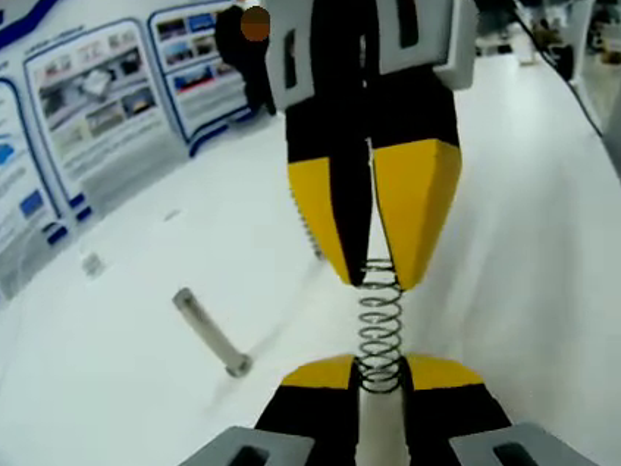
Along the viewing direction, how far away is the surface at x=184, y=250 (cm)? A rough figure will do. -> about 35cm
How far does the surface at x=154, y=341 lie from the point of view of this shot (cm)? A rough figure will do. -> about 22cm
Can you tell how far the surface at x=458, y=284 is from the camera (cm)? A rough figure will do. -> about 16cm
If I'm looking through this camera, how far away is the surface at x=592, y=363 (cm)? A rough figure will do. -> about 8cm
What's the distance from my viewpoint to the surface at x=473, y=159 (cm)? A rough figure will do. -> about 28cm
